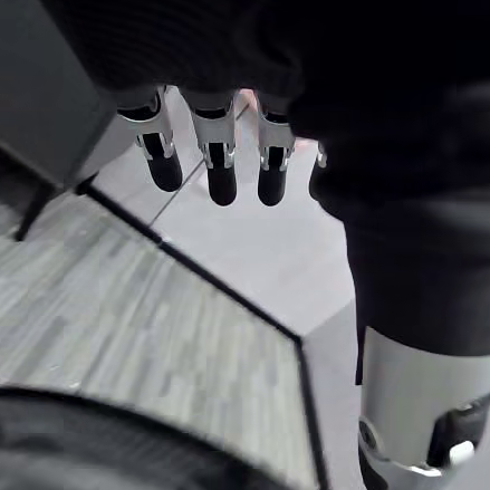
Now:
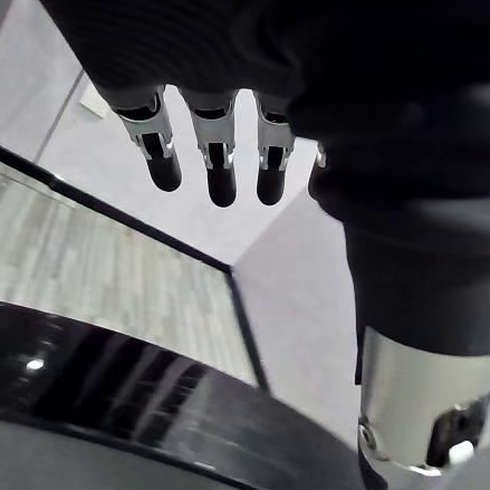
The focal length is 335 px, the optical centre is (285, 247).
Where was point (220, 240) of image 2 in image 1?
[293, 308]
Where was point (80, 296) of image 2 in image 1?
[165, 350]
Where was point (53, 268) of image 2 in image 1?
[146, 320]
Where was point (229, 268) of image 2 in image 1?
[300, 339]
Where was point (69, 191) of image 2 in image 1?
[172, 251]
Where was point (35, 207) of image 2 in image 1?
[142, 262]
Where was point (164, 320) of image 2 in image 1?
[232, 387]
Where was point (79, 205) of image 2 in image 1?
[178, 263]
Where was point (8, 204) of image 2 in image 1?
[123, 258]
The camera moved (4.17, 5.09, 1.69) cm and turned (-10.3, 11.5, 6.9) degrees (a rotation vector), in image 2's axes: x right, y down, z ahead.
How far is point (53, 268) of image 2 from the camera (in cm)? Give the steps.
Same point in image 1: (146, 320)
Lens distortion: small
Corrected for the turn = (146, 320) rotated by (10.3, -11.5, -6.9) degrees = (72, 285)
Disparity in x = 72 - 53 = 19 px
Pixels from centre = 72 - 285 = -213 px
Depth = (focal length × move right - pixels from centre × move ahead) / disparity = (335 × 4.17 - (-213) × 1.69) / 19 = (1396.95 - (-359.97)) / 19 = 1756.92 / 19 = 92.5 cm
